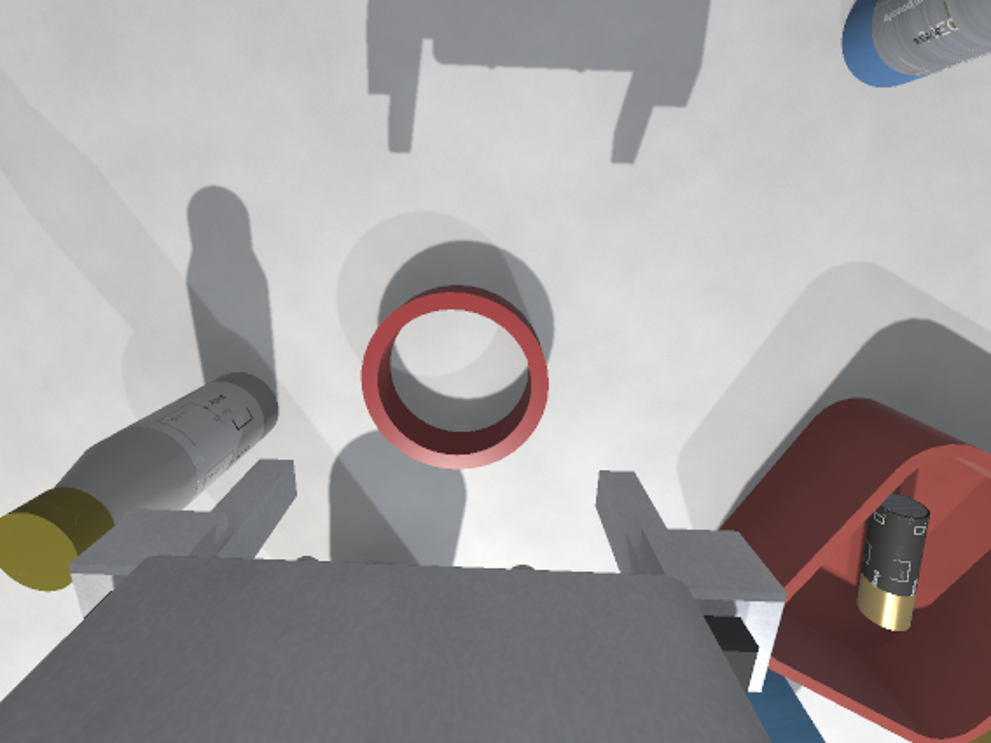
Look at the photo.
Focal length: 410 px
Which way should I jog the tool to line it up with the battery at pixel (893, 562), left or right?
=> Right.
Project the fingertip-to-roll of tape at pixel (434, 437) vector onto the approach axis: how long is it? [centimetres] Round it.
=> 10 centimeters.
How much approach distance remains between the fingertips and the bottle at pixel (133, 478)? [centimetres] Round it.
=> 3 centimeters.
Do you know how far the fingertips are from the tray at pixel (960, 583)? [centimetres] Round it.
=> 32 centimeters.
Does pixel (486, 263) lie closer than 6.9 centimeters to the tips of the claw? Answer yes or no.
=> No.
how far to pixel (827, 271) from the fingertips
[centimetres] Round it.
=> 21 centimeters.
